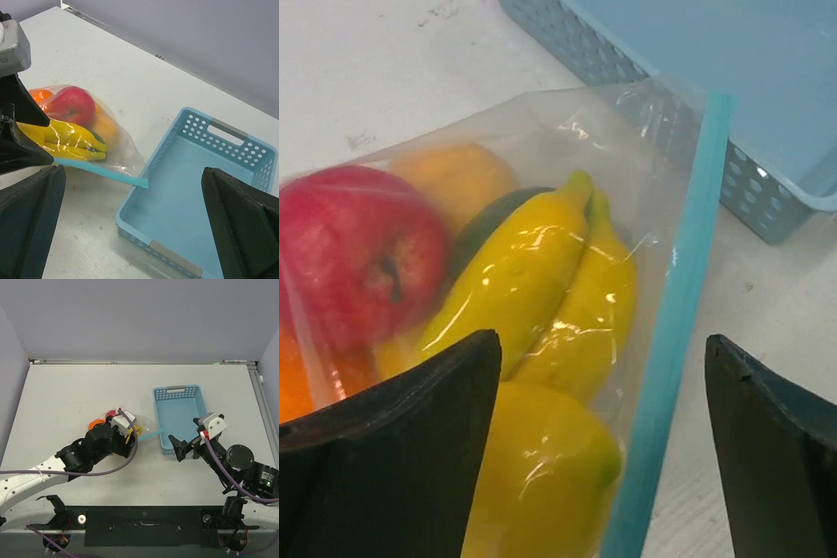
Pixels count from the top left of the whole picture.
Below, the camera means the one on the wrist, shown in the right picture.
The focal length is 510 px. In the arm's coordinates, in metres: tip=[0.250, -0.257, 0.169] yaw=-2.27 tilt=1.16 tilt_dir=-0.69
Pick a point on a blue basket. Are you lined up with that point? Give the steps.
Blue basket: at (779, 198)
Going straight down, the gripper lands at: (615, 385)
Gap right in the picture ≈ 0.086 m
Gap up in the picture ≈ 0.092 m
Picture right, in the arm's axes = (cos(yaw), sin(yaw)) = (cos(-2.27), sin(-2.27)) = (-0.644, -0.765)
Picture up, in the arm's axes = (-sin(yaw), cos(yaw)) = (0.765, -0.644)
Move = gap right · picture right + gap up · picture up = 0.086 · (-0.644, -0.765) + 0.092 · (0.765, -0.644) = (0.015, -0.125) m
New position = tip + move = (0.250, -0.257) + (0.015, -0.125) = (0.265, -0.382) m
Distance to move = √(0.015² + (-0.125)²) = 0.126 m
Lined up (within 0.02 m)? 0.126 ≥ 0.02, so no
